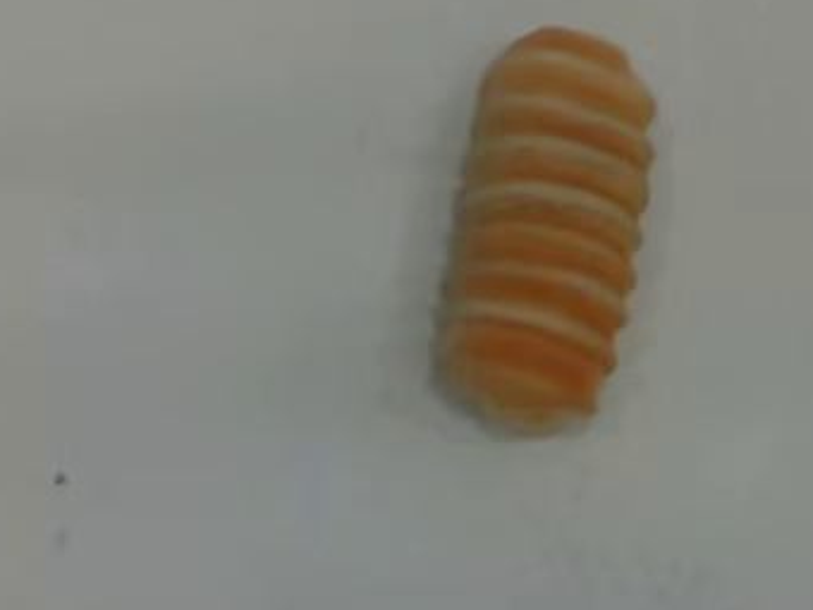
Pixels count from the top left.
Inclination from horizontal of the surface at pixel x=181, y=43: 0°
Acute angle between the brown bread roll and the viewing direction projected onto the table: 8°
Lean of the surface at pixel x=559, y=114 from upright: 87°
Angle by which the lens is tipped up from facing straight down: 27°
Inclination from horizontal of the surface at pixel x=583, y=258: 22°
